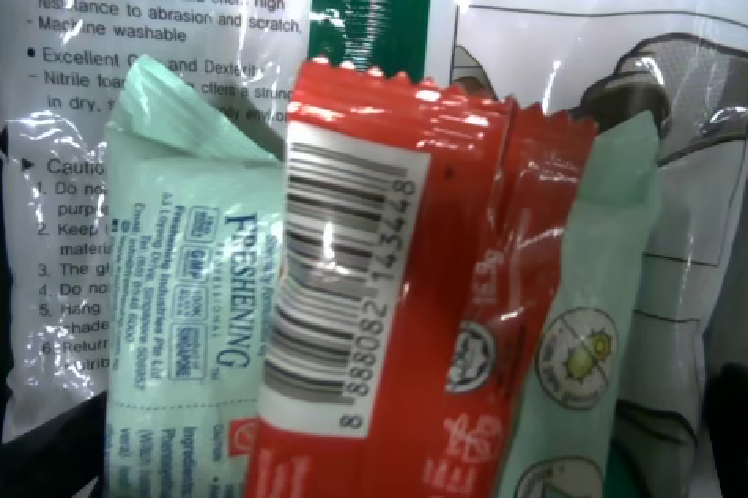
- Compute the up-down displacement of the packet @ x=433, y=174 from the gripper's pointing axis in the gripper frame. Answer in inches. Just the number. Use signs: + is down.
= -2.1
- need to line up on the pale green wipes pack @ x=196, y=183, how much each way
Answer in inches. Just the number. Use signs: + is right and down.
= -1.2, -1.9
